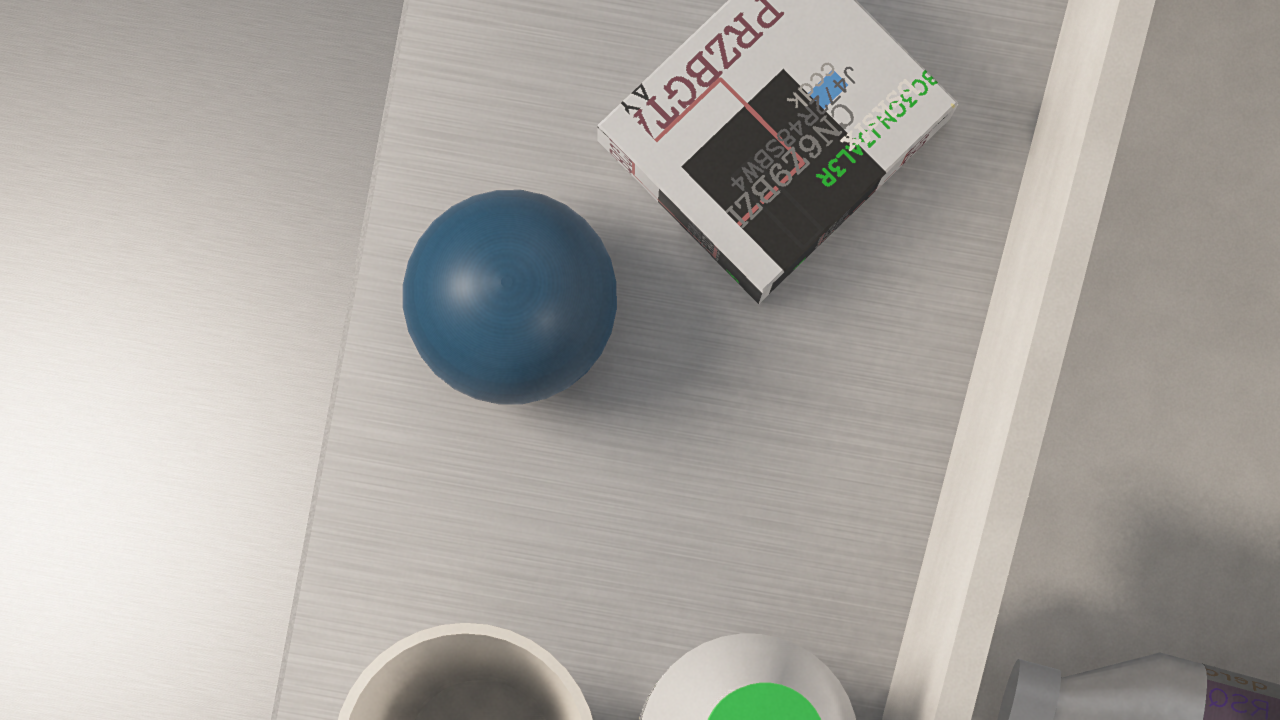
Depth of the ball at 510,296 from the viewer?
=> 97.0 cm.
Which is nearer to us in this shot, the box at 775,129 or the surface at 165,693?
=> The box at 775,129.
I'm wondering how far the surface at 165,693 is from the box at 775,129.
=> 79.7 cm.
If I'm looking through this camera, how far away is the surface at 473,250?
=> 97.4 cm.
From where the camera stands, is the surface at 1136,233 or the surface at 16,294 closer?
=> The surface at 1136,233.
